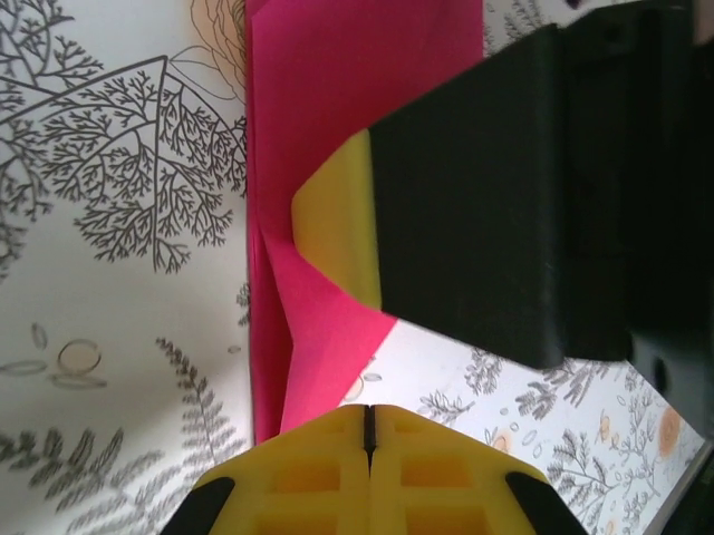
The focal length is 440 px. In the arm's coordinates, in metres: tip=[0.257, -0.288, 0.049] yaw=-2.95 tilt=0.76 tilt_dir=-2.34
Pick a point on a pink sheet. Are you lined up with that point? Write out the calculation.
Pink sheet: at (333, 66)
Spot straight below the gripper: (293, 388)
Error right in the picture: about 0.013 m
Error up in the picture: about 0.090 m
Picture right, in the arm's axes = (cos(yaw), sin(yaw)) = (cos(-2.95), sin(-2.95)) = (-0.982, -0.190)
Picture up, in the arm's axes = (-sin(yaw), cos(yaw)) = (0.190, -0.982)
Move = error right * picture right + error up * picture up = 0.013 * (-0.982, -0.190) + 0.090 * (0.190, -0.982) = (0.004, -0.091) m
Goal = tip + move = (0.257, -0.288) + (0.004, -0.091) = (0.261, -0.379) m
Distance to move = sqrt(0.004^2 + (-0.091)^2) = 0.091 m
Lined up (within 0.02 m)? 0.091 >= 0.02, so no
